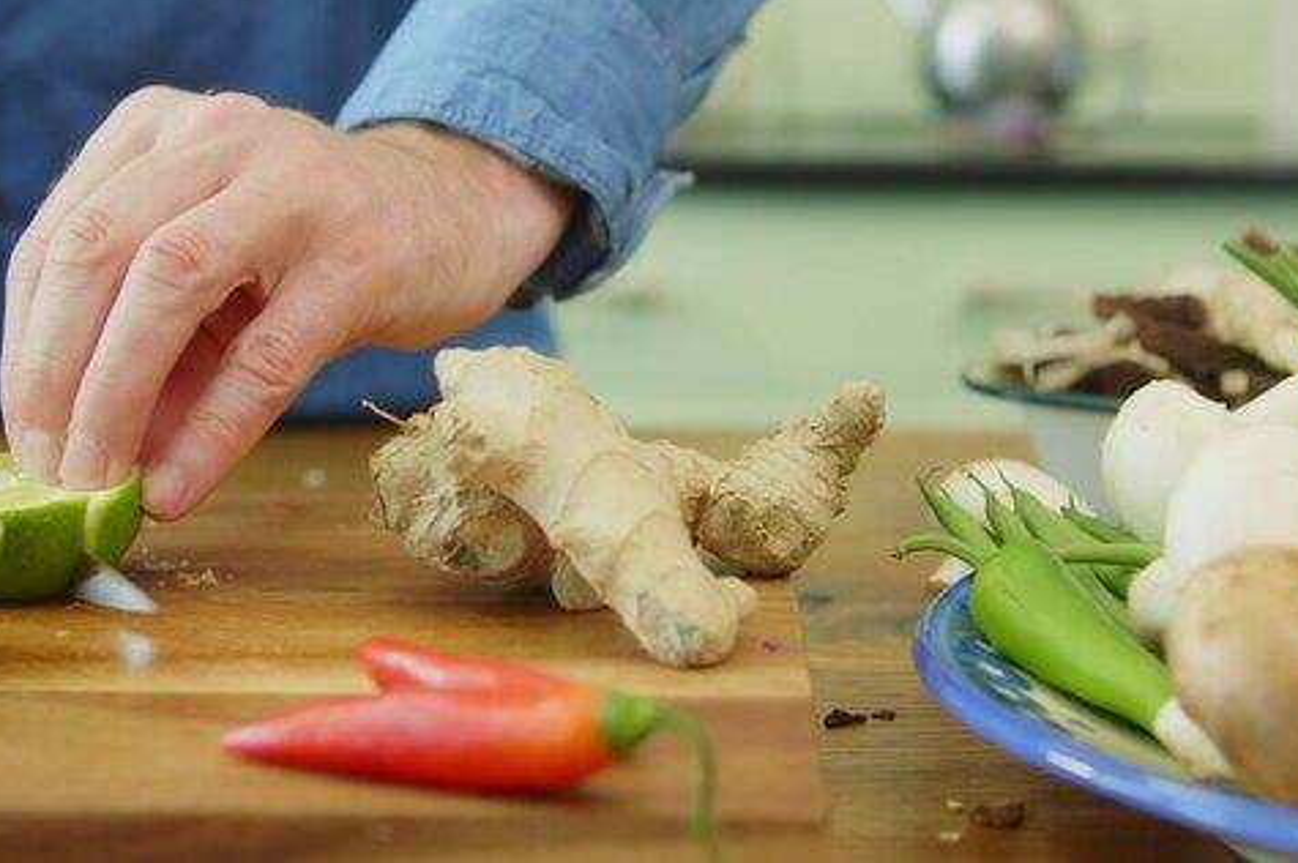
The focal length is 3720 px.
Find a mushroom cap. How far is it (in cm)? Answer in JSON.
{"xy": [1261, 662], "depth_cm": 76.4}
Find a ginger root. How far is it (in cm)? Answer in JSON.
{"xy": [608, 501], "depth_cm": 92.9}
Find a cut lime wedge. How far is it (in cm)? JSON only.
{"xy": [36, 539], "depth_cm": 96.9}
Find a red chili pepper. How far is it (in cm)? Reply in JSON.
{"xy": [449, 670], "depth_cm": 83.6}
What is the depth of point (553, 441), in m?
0.94
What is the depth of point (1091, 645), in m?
0.85
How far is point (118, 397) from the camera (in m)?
1.00
